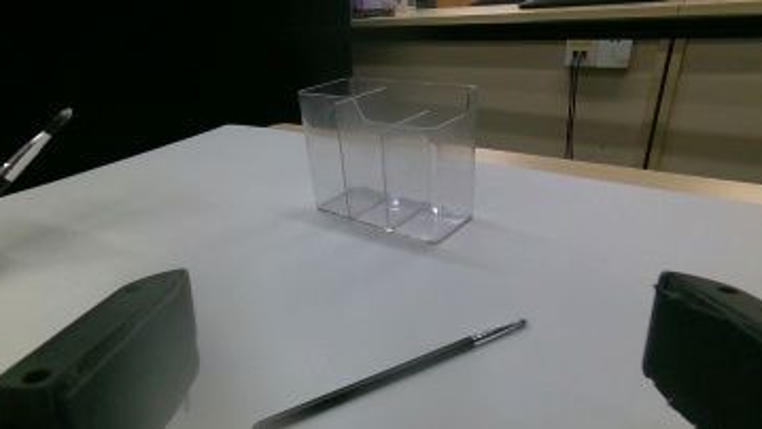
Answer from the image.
To pick up the organizer, how wide is it across in centimeters?
Somewhere near 13.2 cm.

What's the camera's distance to the thin brush at column 385, row 376 in centimeters?
Its depth is about 22.3 cm.

What's the z-distance of the held brush at column 28, row 149 from the camera in centimeters?
The held brush at column 28, row 149 sits about 35.1 cm away.

Distance of the thin brush at column 385, row 376 relative to the held brush at column 28, row 149 in centimeters?
Somewhere around 33.1 cm.

